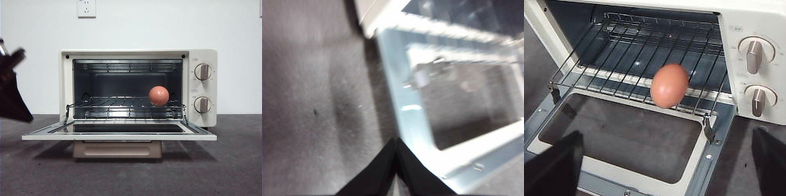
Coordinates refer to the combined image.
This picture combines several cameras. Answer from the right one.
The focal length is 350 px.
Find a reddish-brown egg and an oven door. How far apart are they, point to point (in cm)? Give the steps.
Reddish-brown egg: at (670, 85), depth ≈ 42.2 cm
Oven door: at (607, 176), depth ≈ 45.0 cm
Offset in the image plane ≈ 14.3 cm
Depth offset = 45.0 - 42.2 = 2.8 cm
Total distance = √(offset in the image plane² + depth offset²) = √(14.3² + 2.8²) = 14.6 cm
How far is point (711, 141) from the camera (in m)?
0.44
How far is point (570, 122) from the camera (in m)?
0.55
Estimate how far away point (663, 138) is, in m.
0.49
